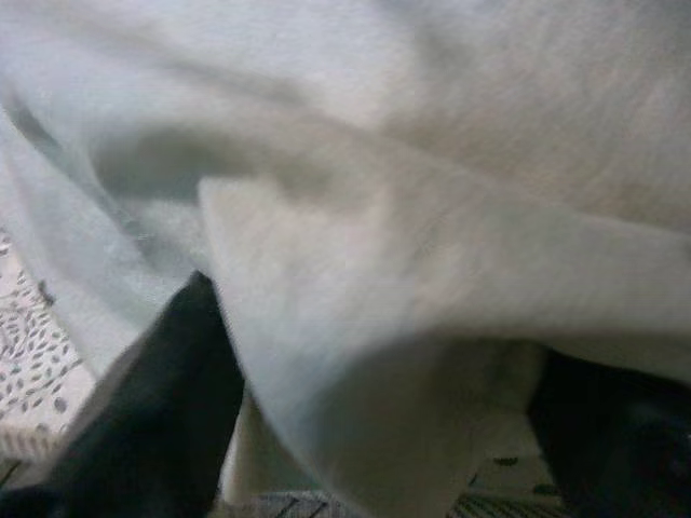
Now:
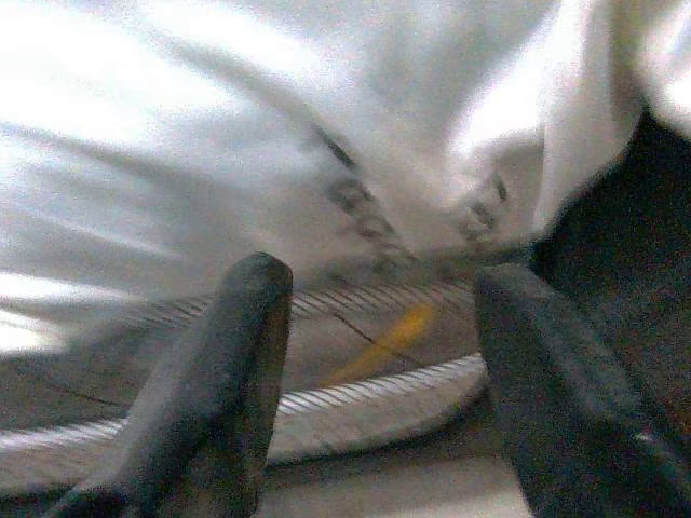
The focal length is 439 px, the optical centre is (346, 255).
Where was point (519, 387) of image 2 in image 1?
on the gripper
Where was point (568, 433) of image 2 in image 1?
on the gripper
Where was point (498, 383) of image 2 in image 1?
on the gripper
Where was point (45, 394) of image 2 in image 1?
out of view
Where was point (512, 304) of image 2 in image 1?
on the gripper
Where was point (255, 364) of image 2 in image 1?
on the gripper
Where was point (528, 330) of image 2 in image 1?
on the gripper
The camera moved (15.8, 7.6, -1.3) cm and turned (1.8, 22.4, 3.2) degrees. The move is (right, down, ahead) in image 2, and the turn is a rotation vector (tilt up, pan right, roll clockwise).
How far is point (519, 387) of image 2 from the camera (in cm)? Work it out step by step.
In image 1: it moves with the camera, so can't triangulate
Estimated depth ≈ 7.6 cm
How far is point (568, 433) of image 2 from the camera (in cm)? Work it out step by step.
In image 1: it moves with the camera, so can't triangulate
Estimated depth ≈ 6.2 cm
